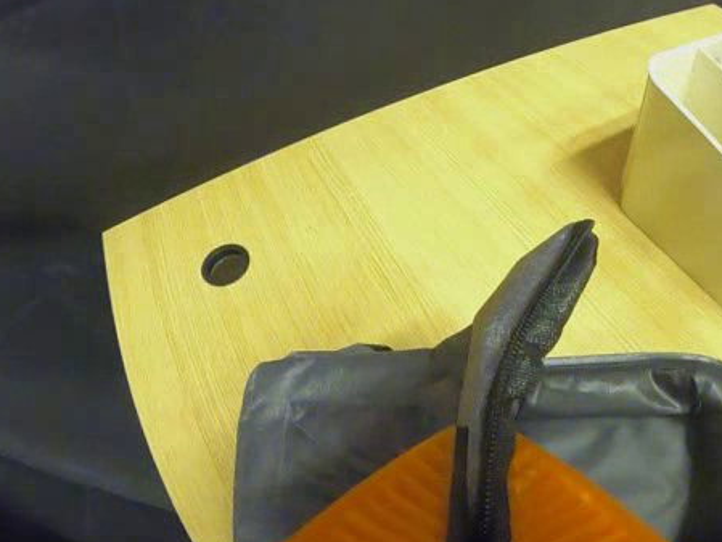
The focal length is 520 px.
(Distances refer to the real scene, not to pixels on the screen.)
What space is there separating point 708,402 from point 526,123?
44.2 centimetres

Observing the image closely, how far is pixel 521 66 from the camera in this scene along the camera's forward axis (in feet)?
2.207

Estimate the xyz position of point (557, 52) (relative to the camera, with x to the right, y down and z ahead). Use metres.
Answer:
(0.292, -0.384, 0.682)

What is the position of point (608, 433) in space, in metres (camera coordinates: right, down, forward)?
(0.186, 0.151, 0.352)

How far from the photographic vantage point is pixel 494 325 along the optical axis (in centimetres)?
14.7

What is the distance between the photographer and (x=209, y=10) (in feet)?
1.388

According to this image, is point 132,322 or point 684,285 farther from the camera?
point 132,322

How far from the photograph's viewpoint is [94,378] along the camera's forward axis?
2.132 ft

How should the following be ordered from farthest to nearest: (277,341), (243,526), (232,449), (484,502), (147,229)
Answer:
(147,229) > (277,341) > (232,449) > (243,526) > (484,502)

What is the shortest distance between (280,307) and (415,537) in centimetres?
43.1

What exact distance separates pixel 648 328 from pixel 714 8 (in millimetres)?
807

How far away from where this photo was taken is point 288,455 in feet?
1.300

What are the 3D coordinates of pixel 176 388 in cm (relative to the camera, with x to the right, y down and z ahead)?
(-18.7, 13.2, 47.8)

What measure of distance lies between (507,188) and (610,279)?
0.543 feet

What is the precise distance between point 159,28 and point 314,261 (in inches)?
12.31

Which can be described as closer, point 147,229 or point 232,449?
point 232,449

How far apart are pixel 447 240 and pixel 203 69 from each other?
12.99 inches

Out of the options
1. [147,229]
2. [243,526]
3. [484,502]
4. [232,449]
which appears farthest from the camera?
[147,229]

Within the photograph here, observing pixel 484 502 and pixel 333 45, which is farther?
pixel 333 45

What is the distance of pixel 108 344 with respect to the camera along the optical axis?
65.4 centimetres

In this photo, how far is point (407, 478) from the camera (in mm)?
116

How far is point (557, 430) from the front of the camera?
363mm

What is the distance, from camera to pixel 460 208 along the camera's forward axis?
1.783ft
